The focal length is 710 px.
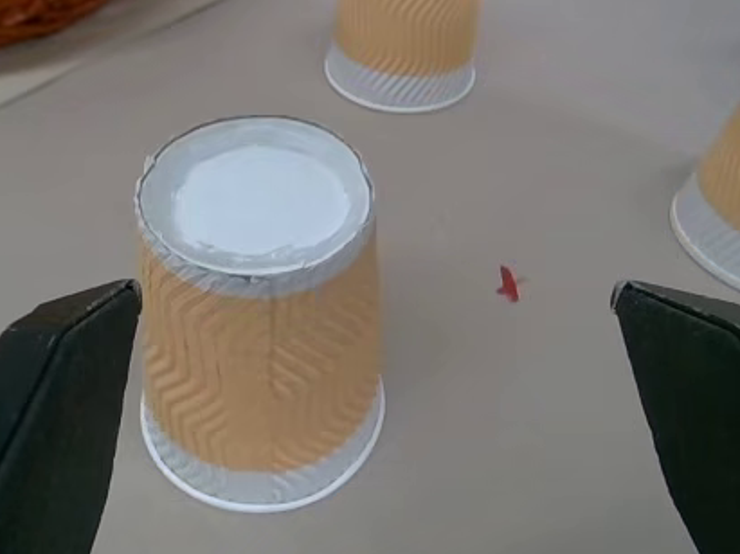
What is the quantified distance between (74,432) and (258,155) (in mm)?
98

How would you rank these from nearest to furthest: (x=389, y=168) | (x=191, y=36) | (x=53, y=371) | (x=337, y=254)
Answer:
(x=53, y=371)
(x=337, y=254)
(x=389, y=168)
(x=191, y=36)

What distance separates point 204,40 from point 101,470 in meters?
0.297

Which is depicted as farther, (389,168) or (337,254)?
(389,168)

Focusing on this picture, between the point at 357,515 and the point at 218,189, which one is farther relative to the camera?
the point at 357,515

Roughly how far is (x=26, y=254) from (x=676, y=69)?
0.315m

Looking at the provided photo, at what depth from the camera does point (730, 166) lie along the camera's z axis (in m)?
0.259

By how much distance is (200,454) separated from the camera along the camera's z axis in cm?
17.8

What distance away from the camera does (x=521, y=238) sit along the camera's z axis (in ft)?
0.886

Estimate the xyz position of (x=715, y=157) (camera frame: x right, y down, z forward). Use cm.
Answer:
(12.6, -4.4, 26.6)

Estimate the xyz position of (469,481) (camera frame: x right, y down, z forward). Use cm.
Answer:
(2.8, 5.8, 20.5)

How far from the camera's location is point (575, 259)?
0.266 metres

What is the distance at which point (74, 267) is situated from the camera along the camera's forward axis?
23.9 centimetres

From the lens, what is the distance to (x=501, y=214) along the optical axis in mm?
277

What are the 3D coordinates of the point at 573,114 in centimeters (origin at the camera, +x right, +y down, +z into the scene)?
(9.2, -7.5, 32.8)

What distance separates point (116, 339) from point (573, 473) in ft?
0.512

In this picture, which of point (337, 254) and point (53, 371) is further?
point (337, 254)

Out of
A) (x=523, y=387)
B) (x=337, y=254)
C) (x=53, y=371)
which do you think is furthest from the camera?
(x=523, y=387)

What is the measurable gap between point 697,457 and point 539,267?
178 mm

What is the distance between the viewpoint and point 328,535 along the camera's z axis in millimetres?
190

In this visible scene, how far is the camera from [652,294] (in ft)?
0.333

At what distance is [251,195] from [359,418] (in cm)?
7.1

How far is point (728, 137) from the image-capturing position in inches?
10.25
